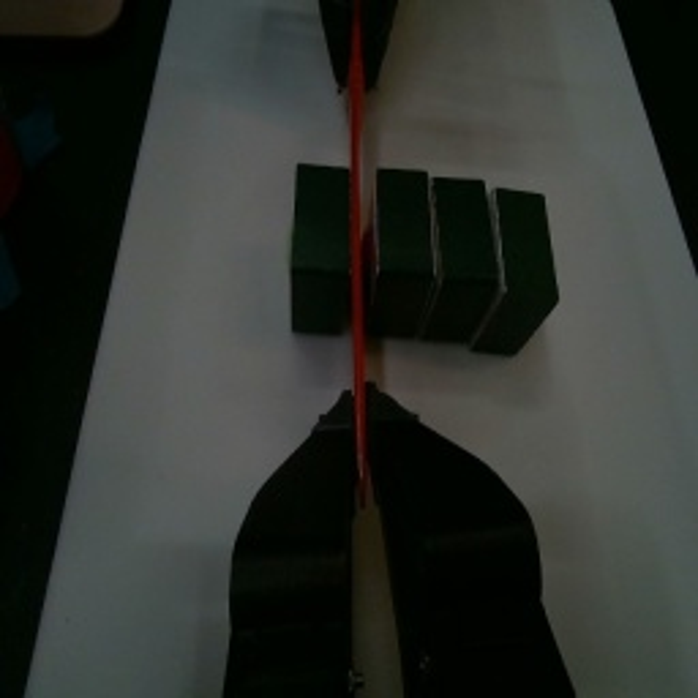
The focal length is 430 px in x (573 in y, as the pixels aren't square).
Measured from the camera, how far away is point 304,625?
2.79 inches
